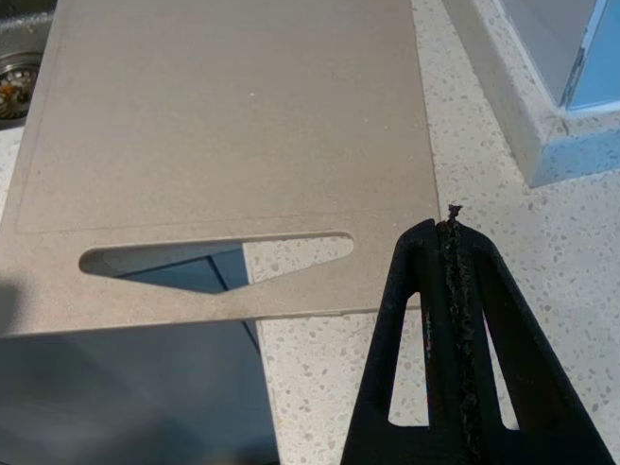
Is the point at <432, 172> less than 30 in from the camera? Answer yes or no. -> Yes
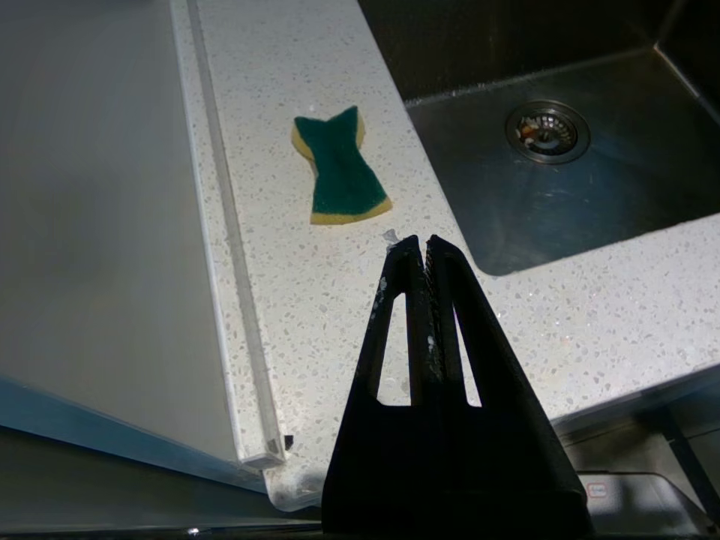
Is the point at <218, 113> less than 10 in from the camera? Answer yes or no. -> No
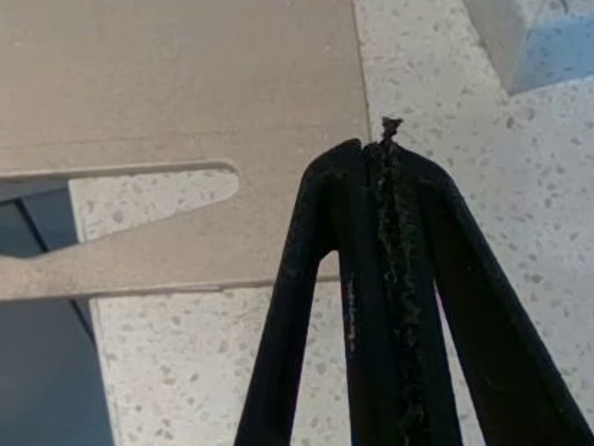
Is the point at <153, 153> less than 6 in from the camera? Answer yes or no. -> No
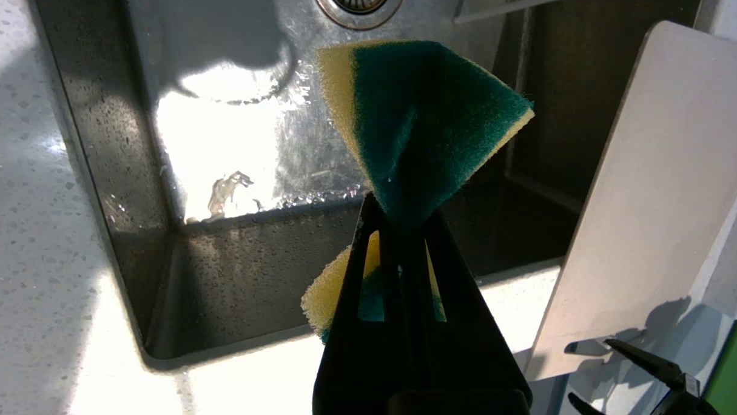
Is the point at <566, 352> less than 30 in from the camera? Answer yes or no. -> Yes
